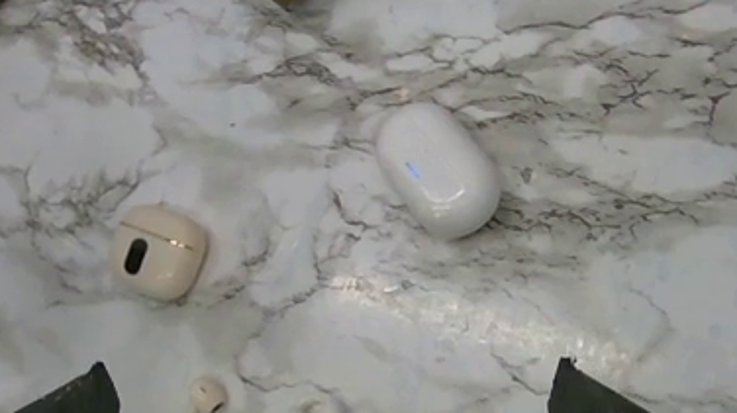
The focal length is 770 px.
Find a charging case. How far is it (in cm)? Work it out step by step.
Location: (445, 181)
Endpoints: (403, 197), (474, 139)
Span in the image = sqrt((474 - 403)**2 + (197 - 139)**2) = 92 px
True span ~ 3.9 cm
Depth = focal length * true span / span in the image = 770 * 3.9 / 92 = 32.6 cm
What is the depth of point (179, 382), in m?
0.386
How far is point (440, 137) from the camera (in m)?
0.327
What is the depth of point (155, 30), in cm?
45.7
